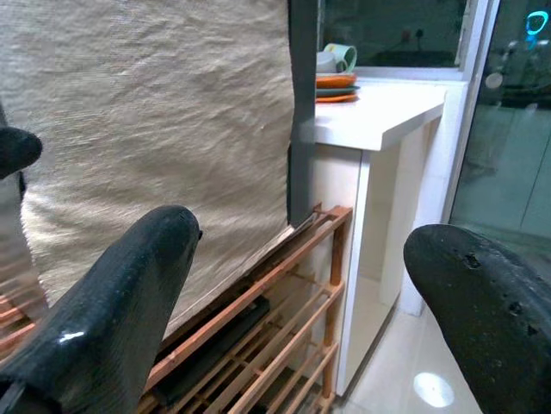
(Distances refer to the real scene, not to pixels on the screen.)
Work out how far the spot at pixel (227, 191) is from the spot at pixel (205, 63). Answer: 13.6 centimetres
How far off is the spot at pixel (360, 156) from whoever took this picture? Answer: 63.9 centimetres
Along the viewing direction, how far away is the spot at pixel (128, 37)? Answer: 27.3 centimetres
How much deeper does the spot at pixel (185, 338) sit in the image than the spot at pixel (101, 203)? Answer: 12.0 centimetres
Which of these is closer to the viewer: the spot at pixel (227, 191) or the spot at pixel (205, 63)? Answer: the spot at pixel (205, 63)
